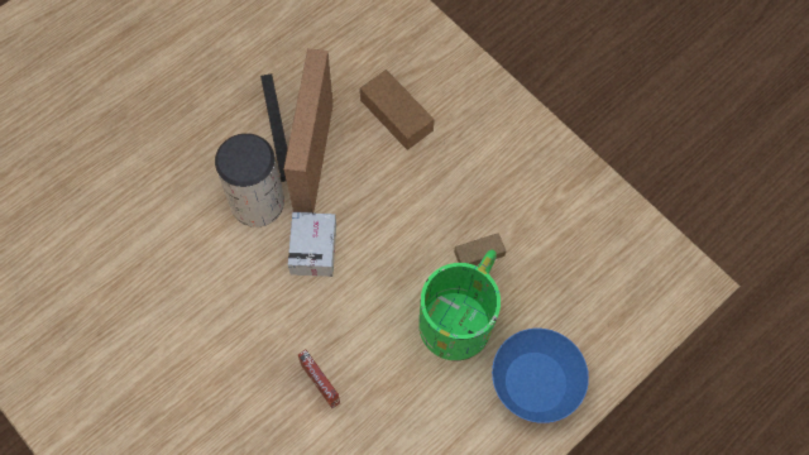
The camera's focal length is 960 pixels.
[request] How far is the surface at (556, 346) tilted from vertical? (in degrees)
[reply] 29
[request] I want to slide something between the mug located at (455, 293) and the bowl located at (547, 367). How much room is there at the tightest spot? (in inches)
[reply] 0.7
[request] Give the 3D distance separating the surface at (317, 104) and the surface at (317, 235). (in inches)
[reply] 6.0
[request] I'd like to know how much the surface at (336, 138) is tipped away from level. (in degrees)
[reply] 0
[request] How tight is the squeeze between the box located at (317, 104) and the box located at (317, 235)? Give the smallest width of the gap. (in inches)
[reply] 0.4
